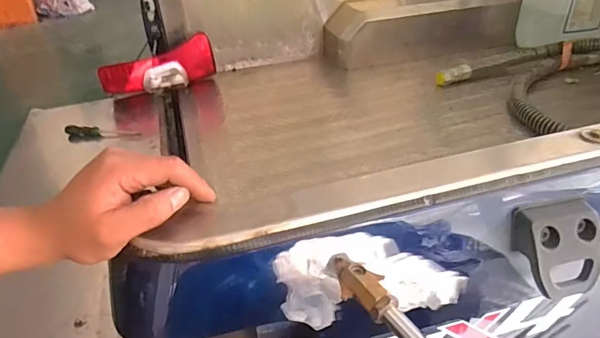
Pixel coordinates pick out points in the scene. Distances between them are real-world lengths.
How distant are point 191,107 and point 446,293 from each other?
4.494ft

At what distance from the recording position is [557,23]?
5.519ft

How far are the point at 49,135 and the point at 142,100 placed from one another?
361mm

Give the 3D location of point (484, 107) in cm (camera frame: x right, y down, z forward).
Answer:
(62.4, -20.9, 148.8)

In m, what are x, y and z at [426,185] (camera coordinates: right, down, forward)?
(0.111, 0.015, 0.386)

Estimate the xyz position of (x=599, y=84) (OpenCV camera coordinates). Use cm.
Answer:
(106.9, -30.2, 156.6)

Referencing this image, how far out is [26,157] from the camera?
59.69 inches

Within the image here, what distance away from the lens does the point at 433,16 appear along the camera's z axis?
1747 mm

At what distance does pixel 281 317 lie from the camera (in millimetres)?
382

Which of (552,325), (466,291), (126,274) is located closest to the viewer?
(126,274)

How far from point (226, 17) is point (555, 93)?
1253 millimetres

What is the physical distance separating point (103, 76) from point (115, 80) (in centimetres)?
4.3

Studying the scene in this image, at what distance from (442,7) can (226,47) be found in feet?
2.92

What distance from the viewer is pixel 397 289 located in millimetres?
399

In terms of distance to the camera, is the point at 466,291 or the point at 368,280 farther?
the point at 466,291

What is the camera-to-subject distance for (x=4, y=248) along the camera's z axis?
34.1 cm

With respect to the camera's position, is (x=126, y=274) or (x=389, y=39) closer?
(x=126, y=274)

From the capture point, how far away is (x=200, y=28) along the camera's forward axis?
173.4 cm

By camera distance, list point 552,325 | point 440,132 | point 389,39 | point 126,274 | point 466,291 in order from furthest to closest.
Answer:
point 389,39 > point 440,132 > point 552,325 > point 466,291 > point 126,274

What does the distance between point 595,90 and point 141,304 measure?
1707mm

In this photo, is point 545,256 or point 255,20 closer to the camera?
point 545,256

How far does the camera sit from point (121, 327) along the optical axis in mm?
388

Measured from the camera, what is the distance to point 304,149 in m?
1.38
